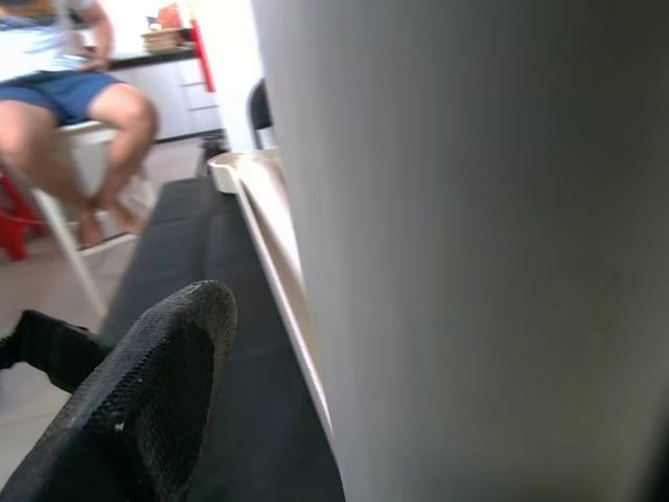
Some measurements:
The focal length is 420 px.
Who's closer to the camera, pixel 151,483 or pixel 55,16?
=> pixel 151,483
how far is it pixel 88,108 to pixel 210,282
(in mm)
=> 1181
Distance from pixel 152,377 to pixel 151,483, in mm?
=> 15
is pixel 88,108 more distant from the lens than pixel 548,30
True or false?
=> true
how far behind pixel 210,282, depth-wise, is pixel 32,319, in mm?
=> 184
distance from camera to pixel 152,377, in mm?
=> 65
